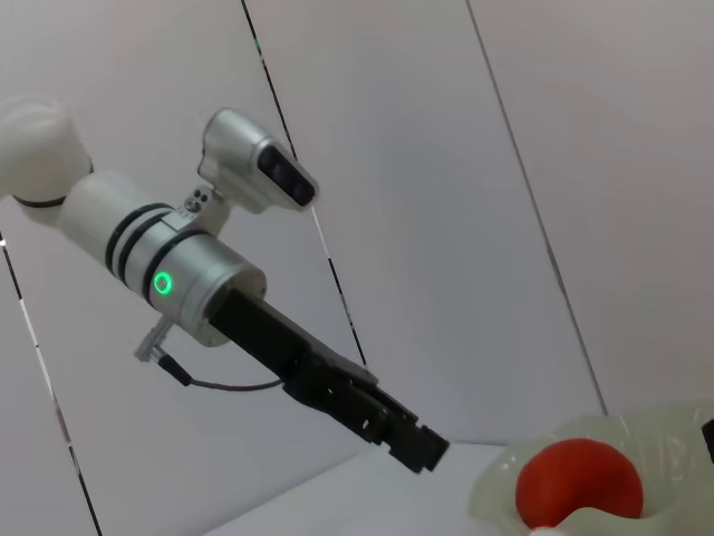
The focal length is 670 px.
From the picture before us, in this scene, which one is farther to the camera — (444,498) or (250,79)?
(250,79)

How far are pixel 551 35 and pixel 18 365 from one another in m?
0.69

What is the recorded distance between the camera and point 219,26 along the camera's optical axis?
3.192 ft

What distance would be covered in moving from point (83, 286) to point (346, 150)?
38.1 cm

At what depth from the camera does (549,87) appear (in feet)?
2.09

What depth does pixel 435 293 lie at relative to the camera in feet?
2.77

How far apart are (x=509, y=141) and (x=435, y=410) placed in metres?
0.39

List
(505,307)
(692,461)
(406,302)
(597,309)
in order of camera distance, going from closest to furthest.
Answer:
(692,461) < (597,309) < (505,307) < (406,302)

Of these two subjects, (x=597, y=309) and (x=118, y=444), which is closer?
(x=597, y=309)

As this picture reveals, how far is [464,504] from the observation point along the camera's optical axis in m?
0.67

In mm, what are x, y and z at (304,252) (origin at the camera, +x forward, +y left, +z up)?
(991, 89, 24)

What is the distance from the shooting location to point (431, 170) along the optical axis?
797 millimetres

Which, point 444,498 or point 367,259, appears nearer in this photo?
point 444,498

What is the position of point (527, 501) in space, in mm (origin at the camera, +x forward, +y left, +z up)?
(510, -122, -174)

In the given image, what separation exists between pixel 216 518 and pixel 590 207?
0.61 metres

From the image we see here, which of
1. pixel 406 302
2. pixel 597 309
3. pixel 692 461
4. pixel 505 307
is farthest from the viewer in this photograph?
pixel 406 302

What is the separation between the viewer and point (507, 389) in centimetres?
78.4

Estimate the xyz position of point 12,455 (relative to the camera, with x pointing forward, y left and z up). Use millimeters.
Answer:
(786, 406, -214)

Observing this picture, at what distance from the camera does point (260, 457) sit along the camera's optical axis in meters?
0.92

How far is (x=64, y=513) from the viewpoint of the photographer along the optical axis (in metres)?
0.81

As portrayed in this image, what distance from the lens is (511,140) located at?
0.69 m

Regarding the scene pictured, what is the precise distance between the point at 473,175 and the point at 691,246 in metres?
0.25

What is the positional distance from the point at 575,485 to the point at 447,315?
359 millimetres
